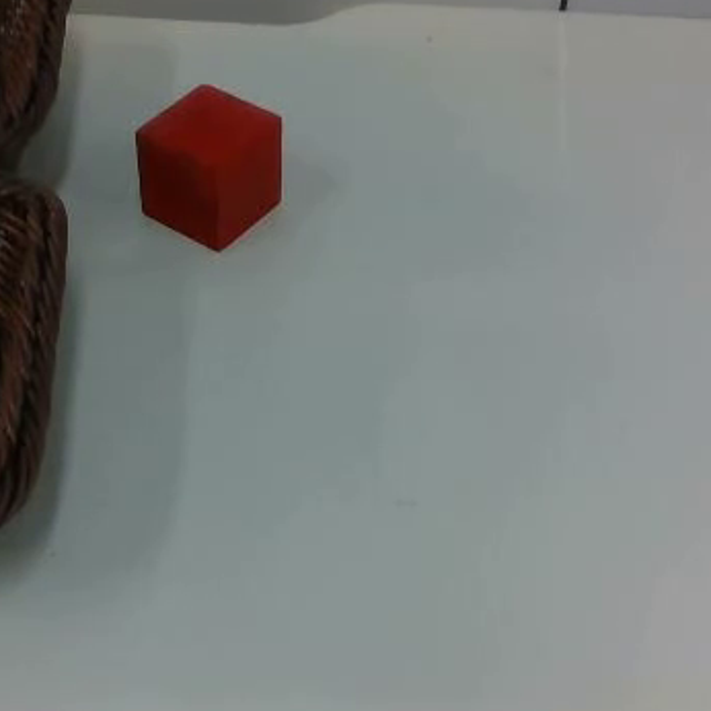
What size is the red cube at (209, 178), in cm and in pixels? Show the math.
Physical size ≈ 7.6 cm
Endpoints: (209, 85), (209, 247)
Apparent size = 247 - 85 = 162 px
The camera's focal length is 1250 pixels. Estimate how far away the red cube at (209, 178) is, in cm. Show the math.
Depth = focal length × physical size / apparent size = 1250 × 7.6 / 162 = 58.6 cm
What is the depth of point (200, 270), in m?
0.586
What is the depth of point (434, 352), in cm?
54.6
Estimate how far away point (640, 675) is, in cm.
43.9
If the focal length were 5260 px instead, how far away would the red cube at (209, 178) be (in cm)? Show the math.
Depth = focal length × physical size / apparent size = 5260 × 7.6 / 162 = 246.8 cm
